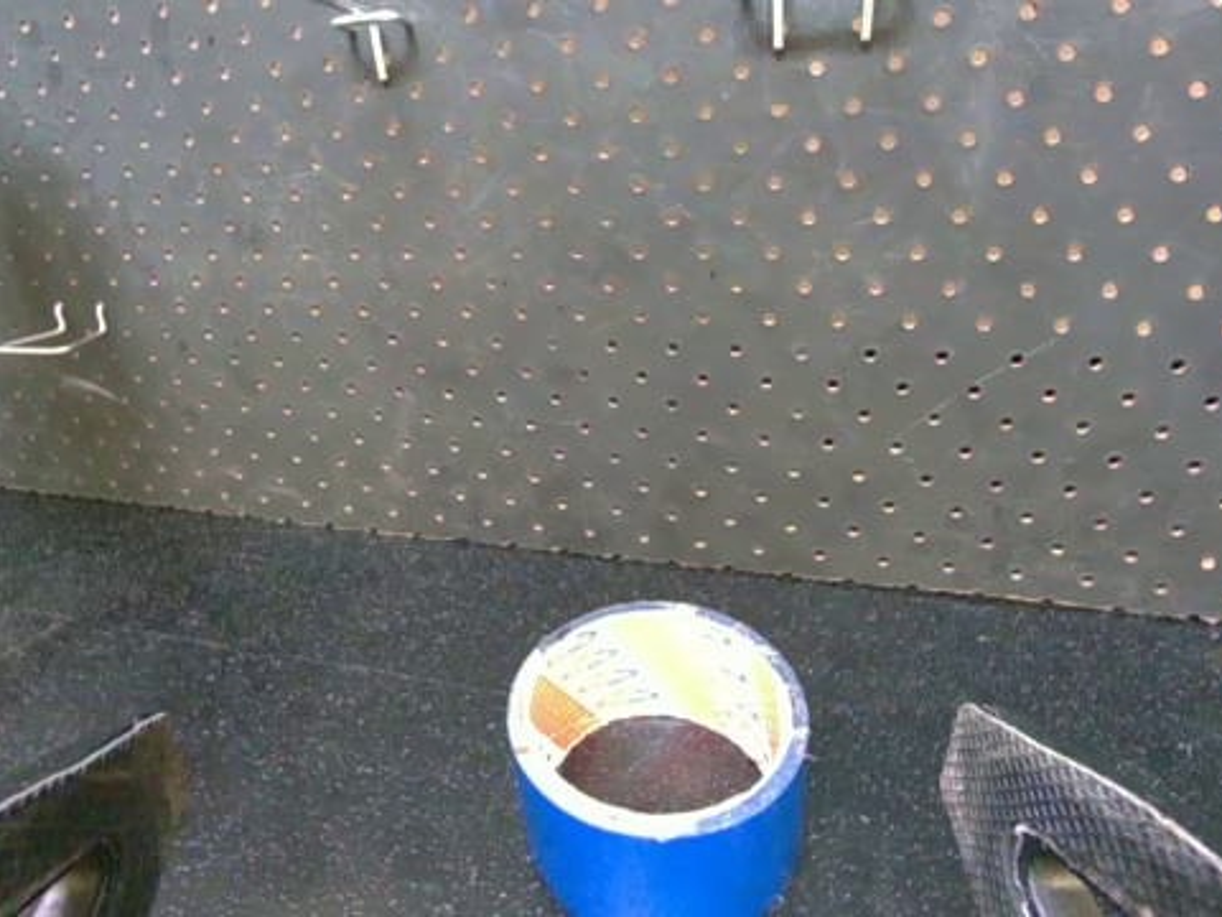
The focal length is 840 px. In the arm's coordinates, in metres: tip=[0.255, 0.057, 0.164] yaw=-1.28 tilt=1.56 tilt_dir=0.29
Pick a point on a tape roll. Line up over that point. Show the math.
Tape roll: pixel (658, 750)
Going straight down, the gripper lands: below the image
Offset right in the image ≈ 0.019 m
Offset up in the image ≈ 0.138 m
Image right, in the arm's axes = (cos(yaw), sin(yaw)) = (cos(-1.28), sin(-1.28)) = (0.287, -0.958)
Image up, in the arm's axes = (-sin(yaw), cos(yaw)) = (0.958, 0.287)
Move = offset right × image right + offset up × image up = 0.019 × (0.287, -0.958) + 0.138 × (0.958, 0.287) = (0.138, 0.021) m
Target = tip + move = (0.255, 0.057) + (0.138, 0.021) = (0.393, 0.078) m
Length of the move = √(0.138² + 0.021²) = 0.140 m
Lined up before the move (within 0.02 m)? 0.140 ≥ 0.02, so no
